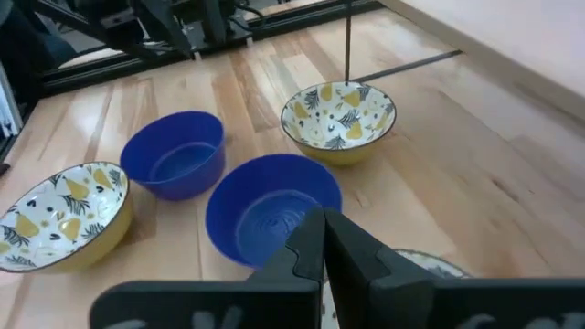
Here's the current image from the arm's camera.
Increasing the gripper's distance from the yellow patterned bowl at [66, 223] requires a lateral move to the right.
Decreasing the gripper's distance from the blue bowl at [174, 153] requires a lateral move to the left.
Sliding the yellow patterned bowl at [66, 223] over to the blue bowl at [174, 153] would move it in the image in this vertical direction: up.
